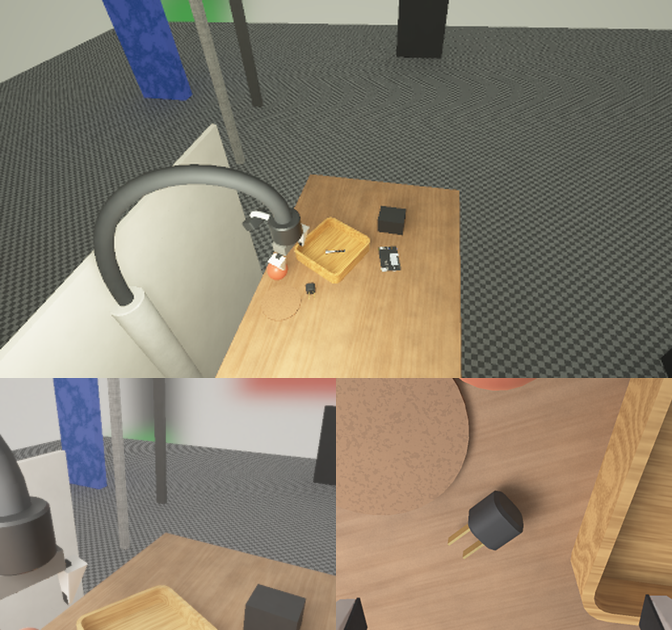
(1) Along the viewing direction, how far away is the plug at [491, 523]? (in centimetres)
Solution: About 21.4 cm.
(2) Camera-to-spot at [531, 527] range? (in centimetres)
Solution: 24.5 cm from the camera.
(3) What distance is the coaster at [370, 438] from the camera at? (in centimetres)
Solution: It's roughly 20.8 cm from the lens.
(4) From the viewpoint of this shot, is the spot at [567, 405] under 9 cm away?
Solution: nope
